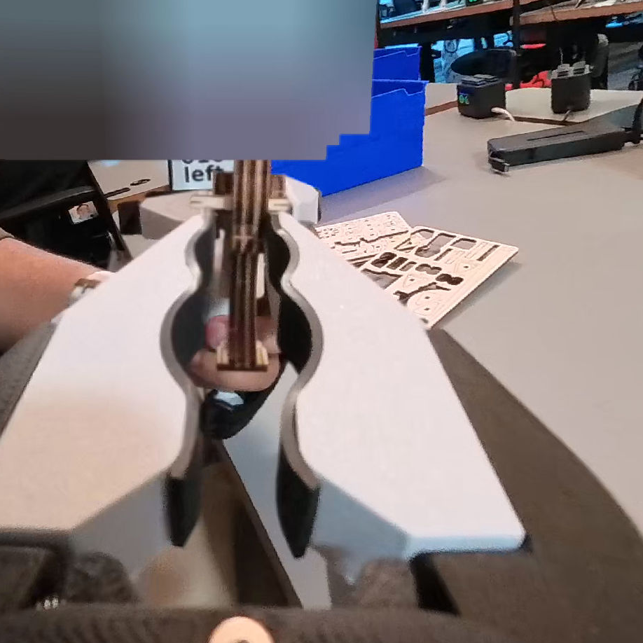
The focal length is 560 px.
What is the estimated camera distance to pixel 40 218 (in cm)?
102.7

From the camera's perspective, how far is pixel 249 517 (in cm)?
28.6

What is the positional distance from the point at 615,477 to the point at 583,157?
1.575ft

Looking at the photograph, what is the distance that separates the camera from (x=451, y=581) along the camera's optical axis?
2.57 inches

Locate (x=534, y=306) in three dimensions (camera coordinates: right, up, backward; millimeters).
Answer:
(136, 15, -398)

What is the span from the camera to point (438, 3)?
3166mm

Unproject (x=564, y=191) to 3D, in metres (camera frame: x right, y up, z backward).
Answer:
(0.227, 0.130, -0.566)

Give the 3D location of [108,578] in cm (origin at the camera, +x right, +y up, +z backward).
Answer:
(-2.3, -2.6, -5.9)

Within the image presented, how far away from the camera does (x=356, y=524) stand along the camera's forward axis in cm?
7.2

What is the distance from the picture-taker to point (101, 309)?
93 millimetres

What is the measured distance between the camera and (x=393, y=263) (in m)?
0.463

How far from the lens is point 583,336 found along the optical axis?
1.189 ft

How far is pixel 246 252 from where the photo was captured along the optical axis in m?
0.153
